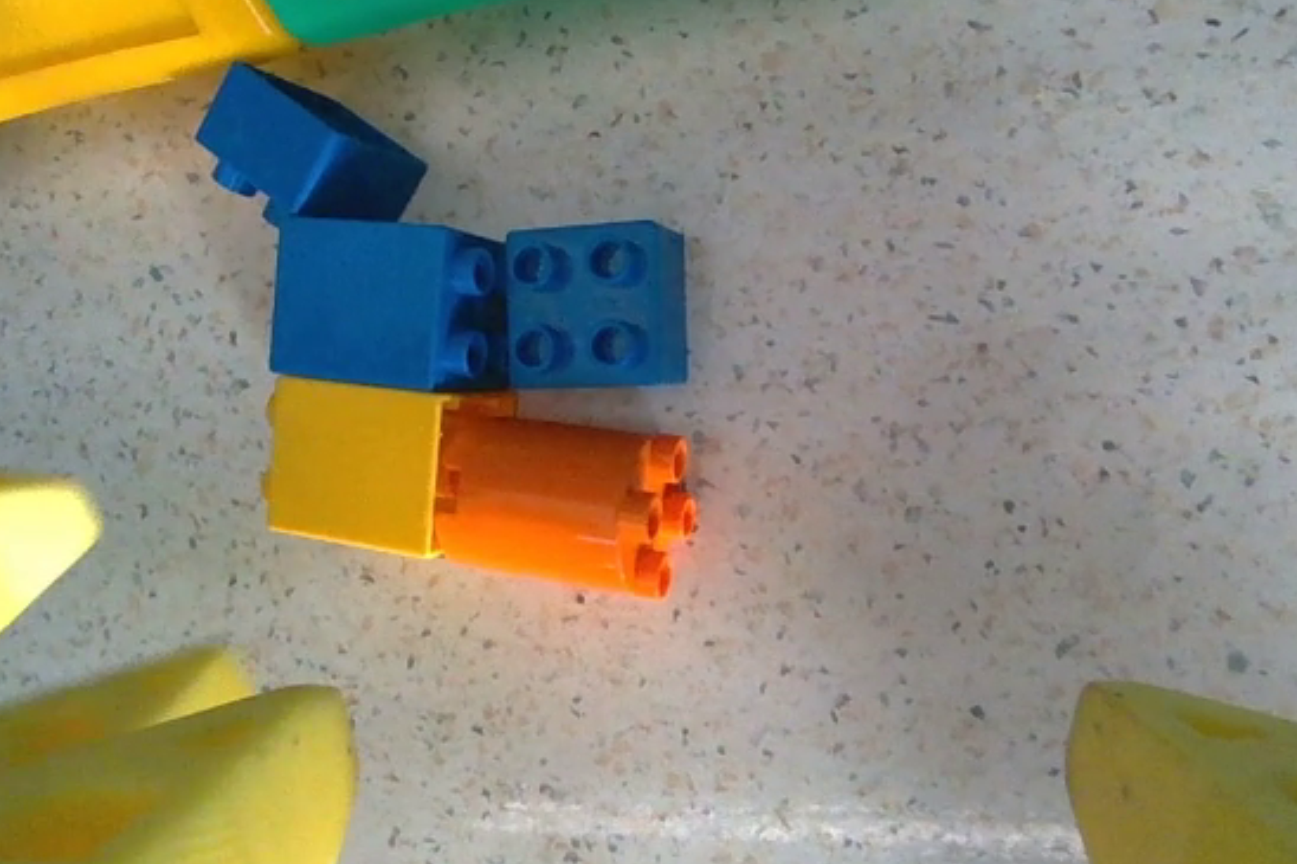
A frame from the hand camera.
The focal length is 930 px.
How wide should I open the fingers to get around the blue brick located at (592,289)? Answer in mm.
35 mm

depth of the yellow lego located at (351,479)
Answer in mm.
181 mm

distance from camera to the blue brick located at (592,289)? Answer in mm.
180 mm

